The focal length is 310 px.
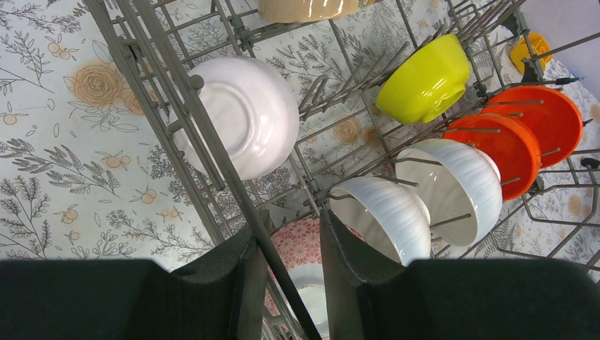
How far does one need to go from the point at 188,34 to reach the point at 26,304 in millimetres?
356

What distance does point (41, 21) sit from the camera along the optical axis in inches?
11.17

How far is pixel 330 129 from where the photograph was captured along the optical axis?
1.269 ft

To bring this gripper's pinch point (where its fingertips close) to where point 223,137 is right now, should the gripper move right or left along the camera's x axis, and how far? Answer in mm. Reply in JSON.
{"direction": "left", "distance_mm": 54}

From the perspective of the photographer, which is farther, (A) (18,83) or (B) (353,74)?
(B) (353,74)

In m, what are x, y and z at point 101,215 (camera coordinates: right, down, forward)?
(-0.193, 0.041, 0.291)

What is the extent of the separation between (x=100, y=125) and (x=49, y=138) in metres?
0.04

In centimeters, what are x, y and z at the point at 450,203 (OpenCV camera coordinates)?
(13.9, 2.8, 28.2)

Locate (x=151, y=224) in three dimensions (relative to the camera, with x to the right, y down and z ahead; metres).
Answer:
(-0.152, 0.052, 0.306)

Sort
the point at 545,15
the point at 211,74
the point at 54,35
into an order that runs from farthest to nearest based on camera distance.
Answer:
the point at 545,15, the point at 54,35, the point at 211,74

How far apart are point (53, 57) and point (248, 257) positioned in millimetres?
325

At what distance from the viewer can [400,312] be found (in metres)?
0.04

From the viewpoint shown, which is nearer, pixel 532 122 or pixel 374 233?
pixel 374 233

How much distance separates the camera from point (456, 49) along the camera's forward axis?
0.32 metres

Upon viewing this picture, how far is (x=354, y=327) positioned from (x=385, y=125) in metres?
0.38

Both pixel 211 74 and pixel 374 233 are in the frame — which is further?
pixel 374 233

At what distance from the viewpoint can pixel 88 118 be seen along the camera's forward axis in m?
0.29

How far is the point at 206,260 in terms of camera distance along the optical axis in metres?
0.08

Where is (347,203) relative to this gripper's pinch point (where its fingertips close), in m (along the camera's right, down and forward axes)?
(0.046, 0.010, 0.144)

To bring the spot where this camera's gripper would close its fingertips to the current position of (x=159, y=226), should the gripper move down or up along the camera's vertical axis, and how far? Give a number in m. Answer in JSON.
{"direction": "down", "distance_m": 0.035}

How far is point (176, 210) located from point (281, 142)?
15.1 centimetres

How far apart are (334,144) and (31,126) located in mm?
310

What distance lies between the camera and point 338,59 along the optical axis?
1.306 feet

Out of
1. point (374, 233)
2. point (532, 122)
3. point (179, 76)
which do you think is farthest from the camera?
point (532, 122)

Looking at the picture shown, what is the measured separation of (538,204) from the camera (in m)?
0.53

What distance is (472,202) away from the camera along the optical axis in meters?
0.26

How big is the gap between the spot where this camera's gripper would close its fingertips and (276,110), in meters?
0.11
